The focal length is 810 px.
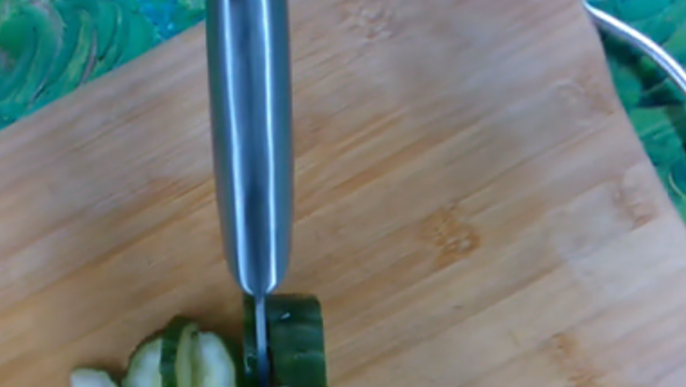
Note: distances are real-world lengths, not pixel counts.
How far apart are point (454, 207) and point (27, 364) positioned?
16.4 cm

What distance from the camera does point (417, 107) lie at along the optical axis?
29.3cm

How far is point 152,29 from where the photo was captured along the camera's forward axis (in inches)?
11.75

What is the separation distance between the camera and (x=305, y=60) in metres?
0.289

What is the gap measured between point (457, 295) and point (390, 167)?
0.172ft

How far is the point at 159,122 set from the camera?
0.286m

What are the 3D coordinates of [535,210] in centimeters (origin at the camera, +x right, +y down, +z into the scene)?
(6.8, 0.6, 29.9)

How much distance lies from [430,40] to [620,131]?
75mm

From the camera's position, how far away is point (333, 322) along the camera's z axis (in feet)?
0.971

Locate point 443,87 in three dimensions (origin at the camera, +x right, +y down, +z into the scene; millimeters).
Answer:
(35, -37, 293)

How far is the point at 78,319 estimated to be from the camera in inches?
11.32

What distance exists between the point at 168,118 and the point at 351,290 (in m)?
0.090

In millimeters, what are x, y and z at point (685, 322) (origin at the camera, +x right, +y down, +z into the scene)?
(122, 46, 307)

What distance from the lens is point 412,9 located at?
29.1 centimetres

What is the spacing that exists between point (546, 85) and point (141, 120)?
0.472 feet

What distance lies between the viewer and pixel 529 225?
29.9cm

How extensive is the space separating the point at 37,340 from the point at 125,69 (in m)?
0.103

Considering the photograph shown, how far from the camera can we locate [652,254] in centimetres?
30.4
